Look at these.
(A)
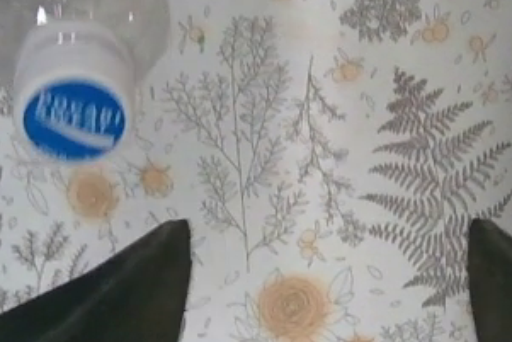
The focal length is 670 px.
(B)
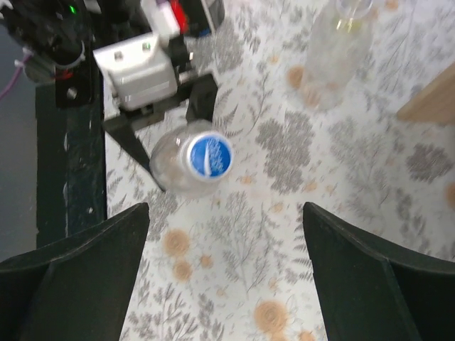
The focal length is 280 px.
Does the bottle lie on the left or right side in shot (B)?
right
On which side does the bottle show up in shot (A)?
left
